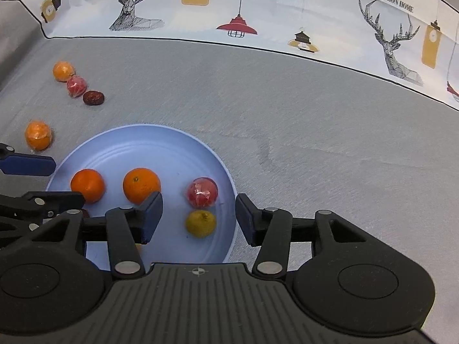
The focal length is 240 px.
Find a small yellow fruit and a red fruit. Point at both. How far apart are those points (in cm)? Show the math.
Small yellow fruit: pixel (200, 224), depth ~ 20.7 cm
Red fruit: pixel (202, 192), depth ~ 21.8 cm
Offset in the image plane ~ 2.7 cm
Depth offset = 21.8 - 20.7 = 1.1 cm
Distance = sqrt(offset in the image plane**2 + depth offset**2) = sqrt(2.7**2 + 1.1**2) = 2.9 cm
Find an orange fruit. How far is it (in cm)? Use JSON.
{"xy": [141, 181], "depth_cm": 22.0}
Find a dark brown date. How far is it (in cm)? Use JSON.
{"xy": [92, 97], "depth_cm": 32.2}
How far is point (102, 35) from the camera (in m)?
0.453
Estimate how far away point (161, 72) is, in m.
0.369
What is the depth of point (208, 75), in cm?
36.2
